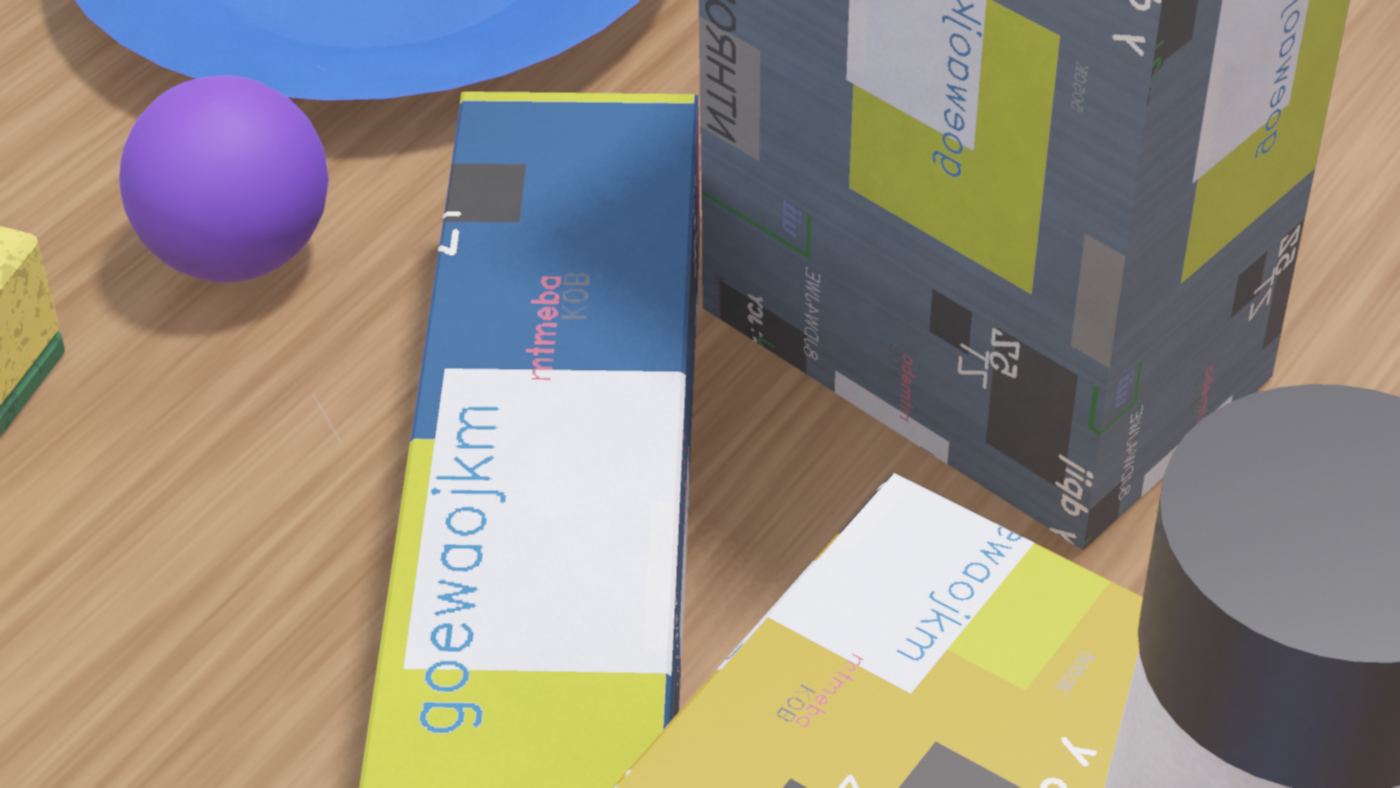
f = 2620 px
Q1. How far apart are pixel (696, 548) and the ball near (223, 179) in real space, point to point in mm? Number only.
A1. 125

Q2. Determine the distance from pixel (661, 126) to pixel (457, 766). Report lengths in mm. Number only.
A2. 166

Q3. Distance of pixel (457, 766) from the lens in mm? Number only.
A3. 430

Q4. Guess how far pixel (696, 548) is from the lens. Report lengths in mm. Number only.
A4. 515

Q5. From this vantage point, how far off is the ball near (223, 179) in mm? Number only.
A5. 539

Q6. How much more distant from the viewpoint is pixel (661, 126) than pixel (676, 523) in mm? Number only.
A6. 76

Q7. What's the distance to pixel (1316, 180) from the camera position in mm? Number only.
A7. 590

